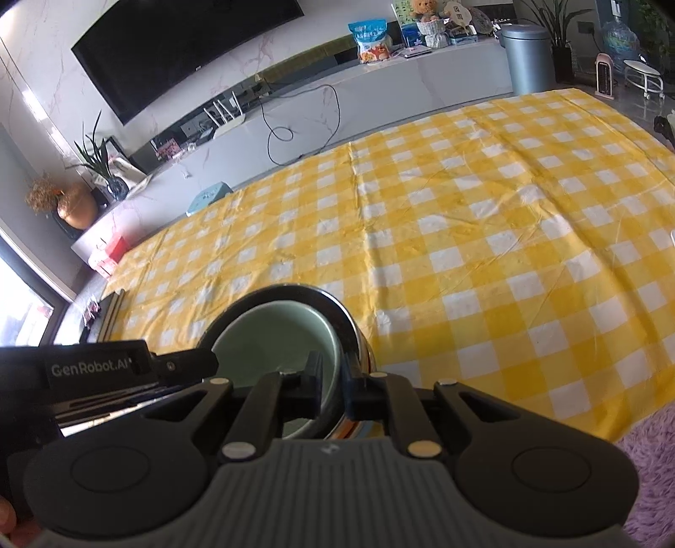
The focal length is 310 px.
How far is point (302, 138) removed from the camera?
143.3cm

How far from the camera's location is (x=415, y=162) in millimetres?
413

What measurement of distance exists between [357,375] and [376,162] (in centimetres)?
41.1

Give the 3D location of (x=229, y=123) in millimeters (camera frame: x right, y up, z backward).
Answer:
(-539, 845, -1448)

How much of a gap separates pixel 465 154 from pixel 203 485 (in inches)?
17.84

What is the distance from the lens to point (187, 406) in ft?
0.245

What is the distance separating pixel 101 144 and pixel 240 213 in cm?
172.8

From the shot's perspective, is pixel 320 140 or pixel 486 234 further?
pixel 320 140

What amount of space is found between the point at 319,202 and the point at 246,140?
47.95 inches

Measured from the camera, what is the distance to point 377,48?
123.9 centimetres

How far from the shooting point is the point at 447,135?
43.2cm

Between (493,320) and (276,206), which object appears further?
(276,206)

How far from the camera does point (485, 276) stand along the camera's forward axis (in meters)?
0.262

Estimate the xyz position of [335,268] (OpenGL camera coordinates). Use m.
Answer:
(0.003, 0.017, -0.344)

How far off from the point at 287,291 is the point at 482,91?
1.619 metres

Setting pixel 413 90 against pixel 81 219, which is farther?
pixel 81 219

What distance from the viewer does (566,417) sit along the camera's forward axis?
16.2cm

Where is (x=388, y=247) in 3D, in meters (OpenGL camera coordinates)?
(0.060, 0.039, -0.332)

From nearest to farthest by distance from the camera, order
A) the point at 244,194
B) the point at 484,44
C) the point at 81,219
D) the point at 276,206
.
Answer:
1. the point at 276,206
2. the point at 244,194
3. the point at 484,44
4. the point at 81,219

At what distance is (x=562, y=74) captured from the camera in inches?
41.09

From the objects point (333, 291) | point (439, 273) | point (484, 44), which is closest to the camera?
point (439, 273)

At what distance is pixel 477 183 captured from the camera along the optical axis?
1.118 ft

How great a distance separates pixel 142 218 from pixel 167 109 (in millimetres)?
691
